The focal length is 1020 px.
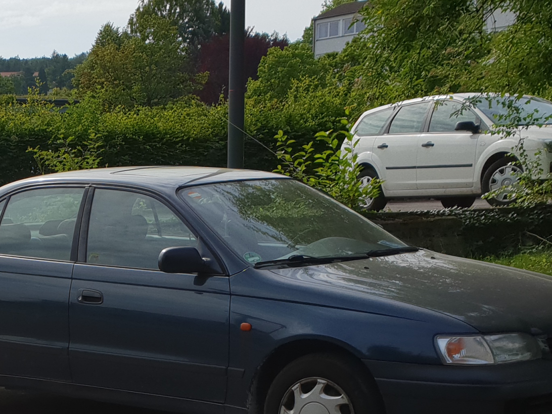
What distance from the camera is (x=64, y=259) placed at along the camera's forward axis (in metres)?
6.18

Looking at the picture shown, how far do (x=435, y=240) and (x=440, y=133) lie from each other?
320cm

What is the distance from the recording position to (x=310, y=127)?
73.7 feet

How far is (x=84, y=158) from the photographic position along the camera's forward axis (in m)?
19.3

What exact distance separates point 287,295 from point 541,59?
7.49 m

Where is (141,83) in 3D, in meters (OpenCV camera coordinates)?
(-9.52, -8.75, 72.20)

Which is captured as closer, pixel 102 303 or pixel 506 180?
pixel 102 303

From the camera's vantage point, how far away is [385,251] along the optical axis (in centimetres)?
613

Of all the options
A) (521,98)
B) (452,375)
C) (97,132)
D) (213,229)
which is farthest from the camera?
(97,132)

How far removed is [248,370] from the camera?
5.35 m

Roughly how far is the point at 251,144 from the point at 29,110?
6186mm

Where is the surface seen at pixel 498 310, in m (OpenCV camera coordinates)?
(1.09, 0.51, 5.02)

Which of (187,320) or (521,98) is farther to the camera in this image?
(521,98)

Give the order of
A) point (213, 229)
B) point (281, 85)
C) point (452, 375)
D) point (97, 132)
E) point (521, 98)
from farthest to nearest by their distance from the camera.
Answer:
point (281, 85) > point (97, 132) > point (521, 98) > point (213, 229) > point (452, 375)

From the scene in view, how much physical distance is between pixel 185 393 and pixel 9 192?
2.05 m

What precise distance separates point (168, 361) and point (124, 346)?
0.32m

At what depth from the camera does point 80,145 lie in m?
20.7

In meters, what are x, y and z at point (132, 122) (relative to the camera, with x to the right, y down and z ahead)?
(-3.04, -1.80, 21.64)

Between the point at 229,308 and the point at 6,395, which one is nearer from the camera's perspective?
the point at 229,308

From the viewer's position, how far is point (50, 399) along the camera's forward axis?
722cm

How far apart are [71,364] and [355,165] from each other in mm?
7097

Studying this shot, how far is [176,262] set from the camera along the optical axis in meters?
5.45

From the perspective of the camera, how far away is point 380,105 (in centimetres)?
1657
